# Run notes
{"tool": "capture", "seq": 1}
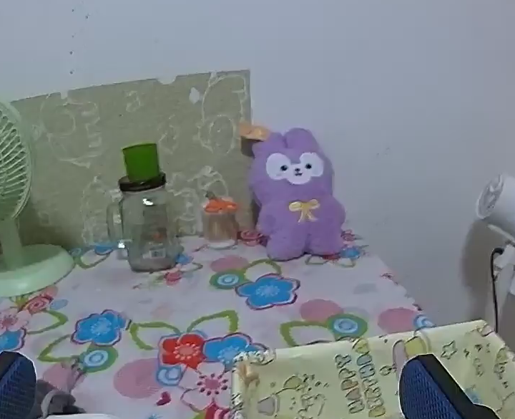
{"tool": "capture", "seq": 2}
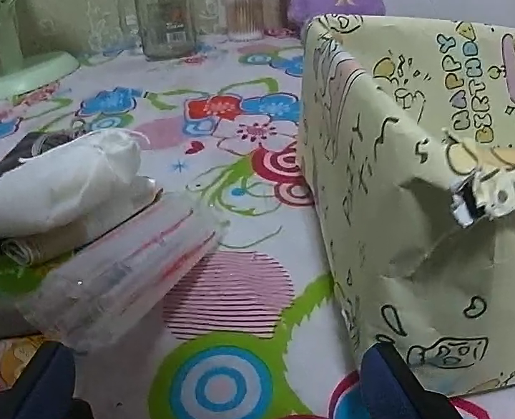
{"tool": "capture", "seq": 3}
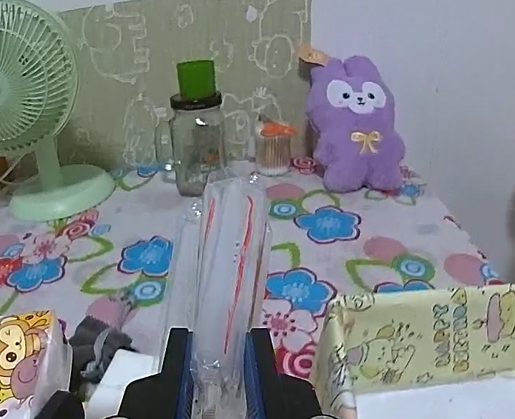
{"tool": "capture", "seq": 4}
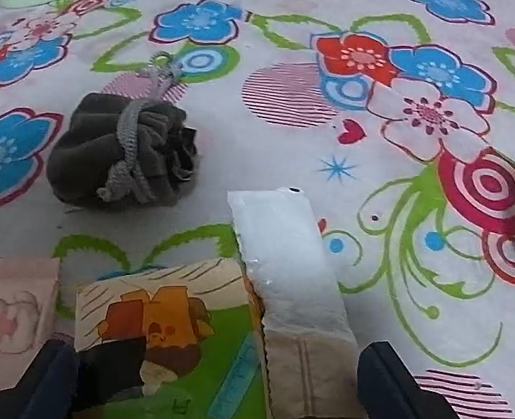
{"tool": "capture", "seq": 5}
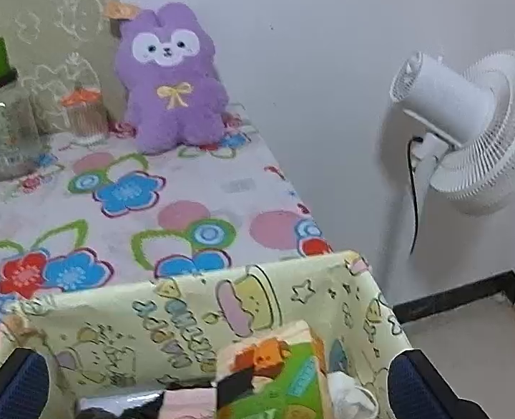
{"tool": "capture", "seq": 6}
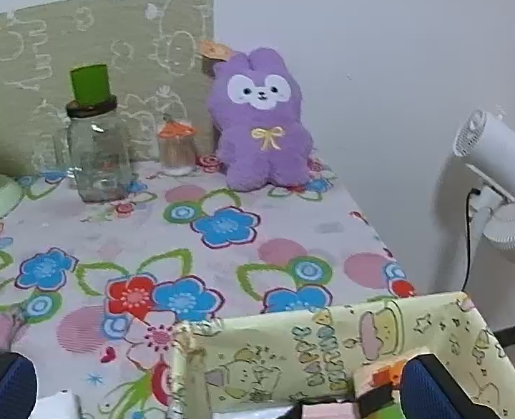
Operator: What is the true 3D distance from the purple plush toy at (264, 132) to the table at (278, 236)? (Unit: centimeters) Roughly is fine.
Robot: 16 cm
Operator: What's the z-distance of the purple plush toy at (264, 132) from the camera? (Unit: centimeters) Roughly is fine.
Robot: 60 cm
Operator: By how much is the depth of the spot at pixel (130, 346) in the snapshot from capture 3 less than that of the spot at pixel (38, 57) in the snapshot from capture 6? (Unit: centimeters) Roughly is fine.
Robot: 28 cm
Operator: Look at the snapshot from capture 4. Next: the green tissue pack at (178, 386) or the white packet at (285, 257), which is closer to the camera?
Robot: the green tissue pack
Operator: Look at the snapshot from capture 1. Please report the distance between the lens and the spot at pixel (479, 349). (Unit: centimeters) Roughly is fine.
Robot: 29 cm
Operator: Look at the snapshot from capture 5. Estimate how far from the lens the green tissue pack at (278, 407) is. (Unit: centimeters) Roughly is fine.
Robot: 18 cm
